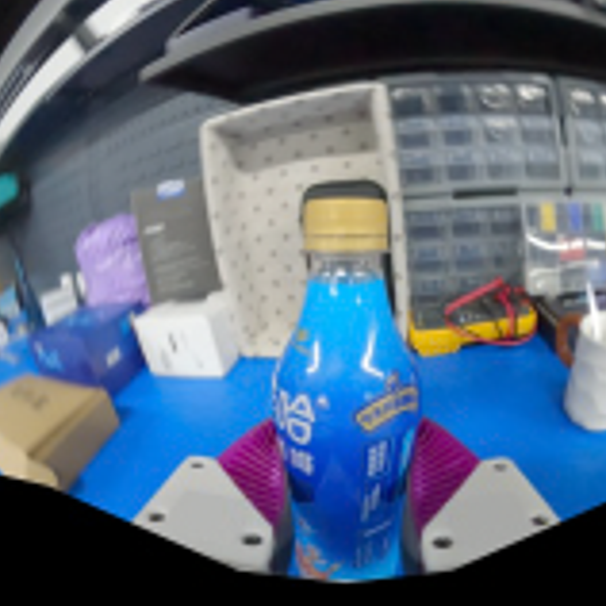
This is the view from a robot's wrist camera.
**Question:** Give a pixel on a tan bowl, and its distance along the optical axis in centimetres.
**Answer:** No tan bowl in view, so I can't say.

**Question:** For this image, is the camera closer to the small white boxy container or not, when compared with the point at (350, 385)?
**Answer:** No

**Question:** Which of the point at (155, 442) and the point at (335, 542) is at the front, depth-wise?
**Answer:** It's the point at (335, 542).

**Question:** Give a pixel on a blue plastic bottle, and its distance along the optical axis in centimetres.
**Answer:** (347, 408), 9 cm

